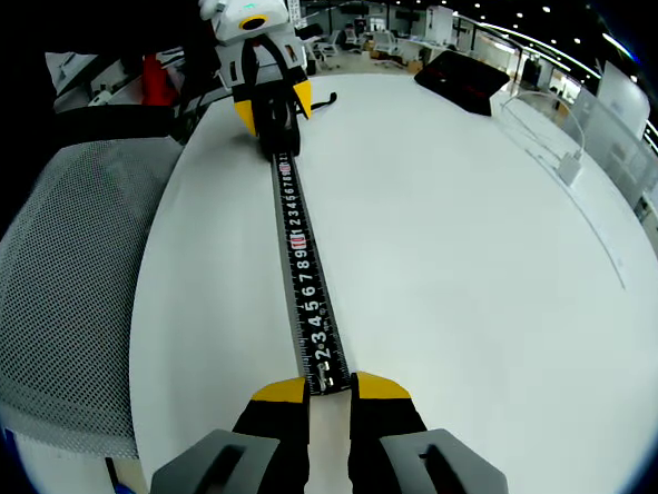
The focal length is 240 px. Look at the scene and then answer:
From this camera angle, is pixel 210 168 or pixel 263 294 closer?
pixel 263 294

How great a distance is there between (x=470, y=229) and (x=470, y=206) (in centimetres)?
3.0

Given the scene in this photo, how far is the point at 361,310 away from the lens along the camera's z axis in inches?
5.69

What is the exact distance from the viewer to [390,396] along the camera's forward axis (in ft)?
0.247

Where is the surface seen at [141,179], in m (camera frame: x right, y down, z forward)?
(-0.269, -0.101, 0.252)

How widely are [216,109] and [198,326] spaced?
498mm

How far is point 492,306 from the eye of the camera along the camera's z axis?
0.134m

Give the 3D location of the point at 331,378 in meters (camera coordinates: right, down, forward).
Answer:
(0.001, 0.071, 0.113)

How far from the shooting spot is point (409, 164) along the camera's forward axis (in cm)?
22.8

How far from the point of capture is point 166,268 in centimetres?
17.8

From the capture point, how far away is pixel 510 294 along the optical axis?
0.450ft

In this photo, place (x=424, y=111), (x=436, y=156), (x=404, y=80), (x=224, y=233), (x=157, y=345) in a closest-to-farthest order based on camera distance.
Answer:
(x=157, y=345), (x=224, y=233), (x=436, y=156), (x=424, y=111), (x=404, y=80)

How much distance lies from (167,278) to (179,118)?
3.955 ft

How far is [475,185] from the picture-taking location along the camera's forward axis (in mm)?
204

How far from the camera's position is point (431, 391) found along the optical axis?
110 mm

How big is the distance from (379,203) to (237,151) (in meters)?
0.204

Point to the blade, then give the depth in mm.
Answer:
[304, 270], 160 mm
